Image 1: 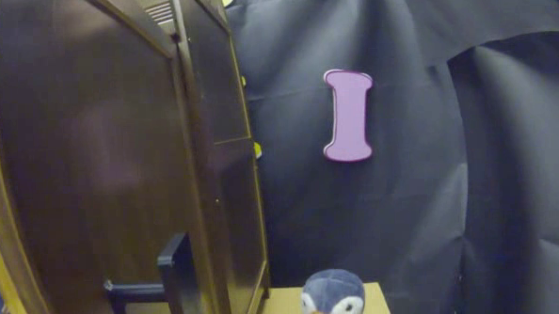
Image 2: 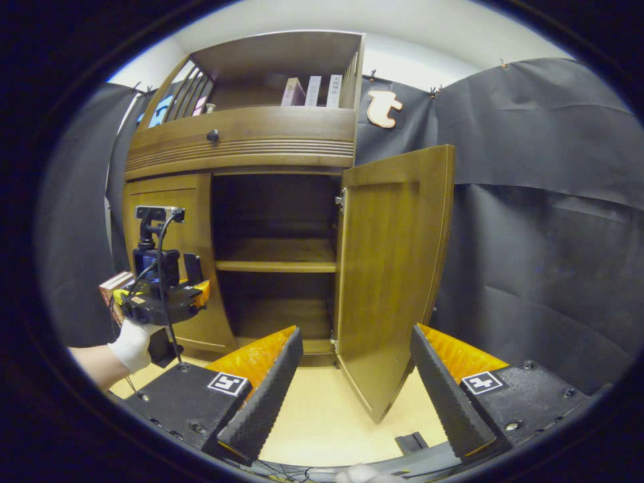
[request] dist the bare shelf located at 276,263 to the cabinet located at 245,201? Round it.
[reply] 39 cm.
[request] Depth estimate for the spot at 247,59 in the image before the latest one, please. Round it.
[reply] 87 cm.
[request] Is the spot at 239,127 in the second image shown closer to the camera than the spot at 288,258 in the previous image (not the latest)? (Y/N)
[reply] Y.
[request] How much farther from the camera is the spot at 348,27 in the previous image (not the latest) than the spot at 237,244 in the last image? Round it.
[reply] 28 cm.
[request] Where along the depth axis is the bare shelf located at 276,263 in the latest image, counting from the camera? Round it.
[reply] 47 cm.
